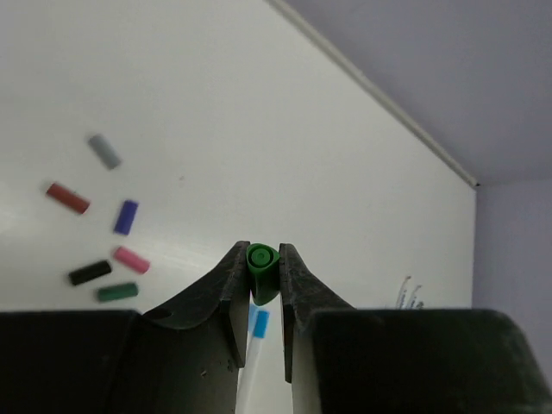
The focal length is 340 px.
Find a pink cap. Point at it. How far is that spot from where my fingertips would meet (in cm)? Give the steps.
Where the fingertips would meet: at (265, 248), depth ≈ 14.9 cm
Pink cap: at (123, 254), depth ≈ 29.1 cm
Forward = object depth − fingertip depth = 29.1 − 14.9 = 14.2 cm
Right of the fingertips ≈ -12.8 cm
Down from the fingertips ≈ 2.1 cm
Distance = √(forward² + right² + down²) = √(14.2² + (-12.8)² + 2.1²) = 19.2 cm
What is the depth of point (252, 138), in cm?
40.2
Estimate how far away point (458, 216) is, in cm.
78.7
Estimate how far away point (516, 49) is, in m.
0.465
